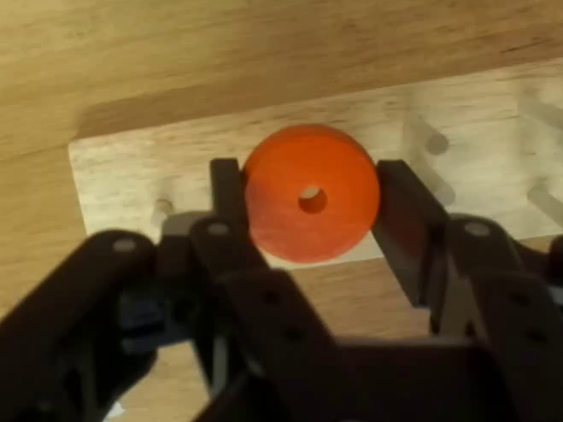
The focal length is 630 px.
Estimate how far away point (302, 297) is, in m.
0.097
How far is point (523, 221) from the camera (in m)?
0.189
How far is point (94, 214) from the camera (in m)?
0.205
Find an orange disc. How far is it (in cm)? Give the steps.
Pixel: (311, 175)
Opposite edges: (302, 126), (322, 261)
Apparent size = √((322 − 302)² + (261 − 126)²) = 136 px
Physical size ≈ 3.4 cm
Distance from the camera = focal length × physical size ÷ apparent size = 630 × 3.4 ÷ 136 = 15.8 cm
